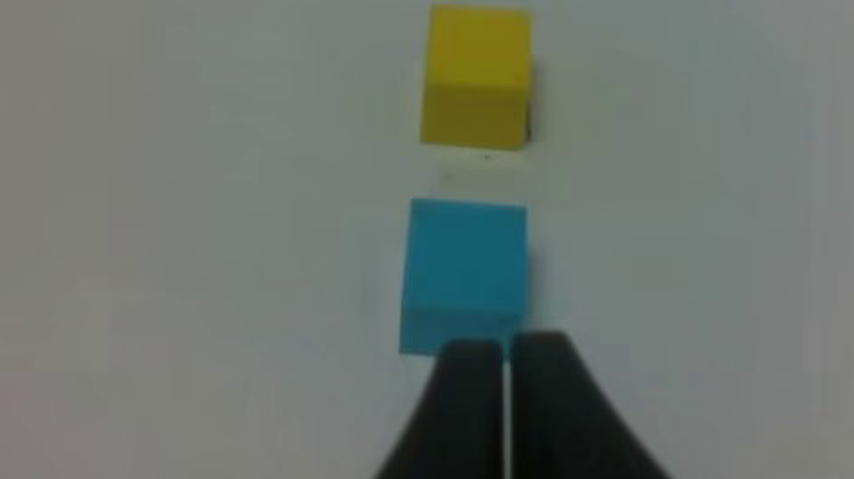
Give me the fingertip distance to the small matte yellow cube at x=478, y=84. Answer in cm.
28.5 cm
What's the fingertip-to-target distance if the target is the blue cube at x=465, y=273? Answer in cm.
23.6 cm
